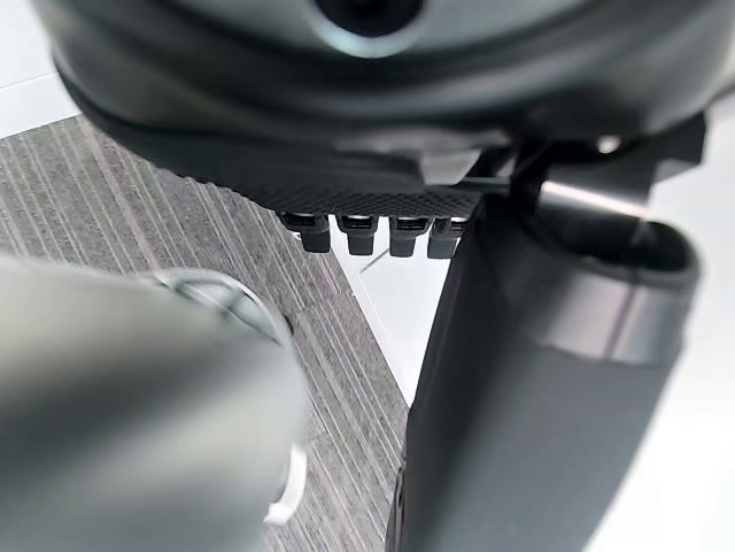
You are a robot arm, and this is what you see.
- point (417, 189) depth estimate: 6.2 cm.
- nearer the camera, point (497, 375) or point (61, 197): Point (497, 375).
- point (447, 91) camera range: 4.3 cm.
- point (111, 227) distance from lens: 54.3 cm.
